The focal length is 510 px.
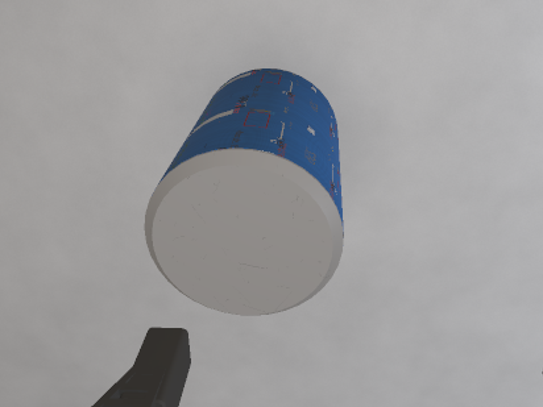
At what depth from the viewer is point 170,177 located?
179mm

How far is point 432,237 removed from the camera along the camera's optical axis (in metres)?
0.307

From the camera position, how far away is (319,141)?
8.10 inches

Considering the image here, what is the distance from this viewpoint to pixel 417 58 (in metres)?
0.253

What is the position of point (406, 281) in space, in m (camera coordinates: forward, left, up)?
(0.325, -0.088, -0.050)

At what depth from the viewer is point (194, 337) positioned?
14.46 inches

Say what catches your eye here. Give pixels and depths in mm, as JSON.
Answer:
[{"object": "can", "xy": [252, 198], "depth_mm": 177}]

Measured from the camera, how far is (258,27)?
25.3 cm

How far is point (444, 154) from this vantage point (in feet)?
0.913

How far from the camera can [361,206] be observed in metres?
0.300
